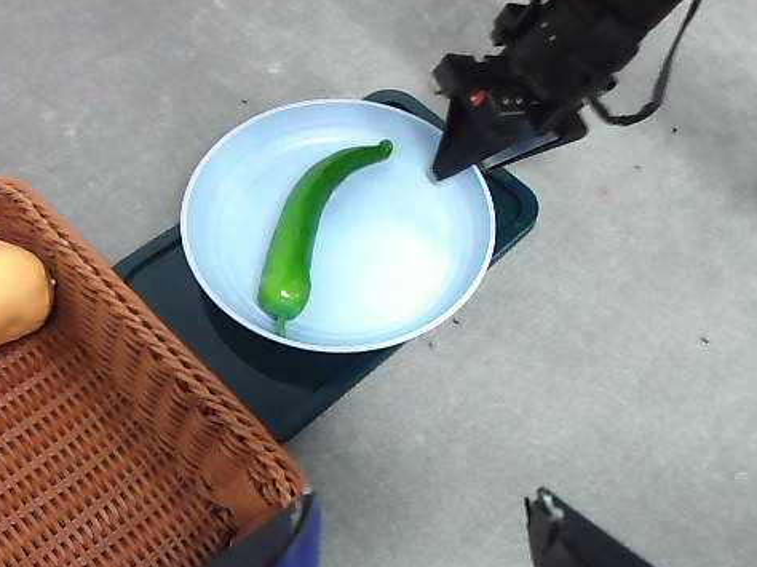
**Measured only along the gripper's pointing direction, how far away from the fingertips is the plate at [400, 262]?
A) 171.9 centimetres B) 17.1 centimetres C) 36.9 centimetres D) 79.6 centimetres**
C

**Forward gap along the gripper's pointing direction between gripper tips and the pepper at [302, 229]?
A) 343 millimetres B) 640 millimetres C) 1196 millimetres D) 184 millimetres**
A

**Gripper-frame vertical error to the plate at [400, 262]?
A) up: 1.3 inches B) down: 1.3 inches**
B

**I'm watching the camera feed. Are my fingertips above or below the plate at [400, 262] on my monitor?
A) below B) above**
A

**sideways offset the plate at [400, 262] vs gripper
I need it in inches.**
Left: 0.7 inches.

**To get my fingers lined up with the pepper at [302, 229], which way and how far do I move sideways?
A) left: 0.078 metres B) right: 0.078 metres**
A

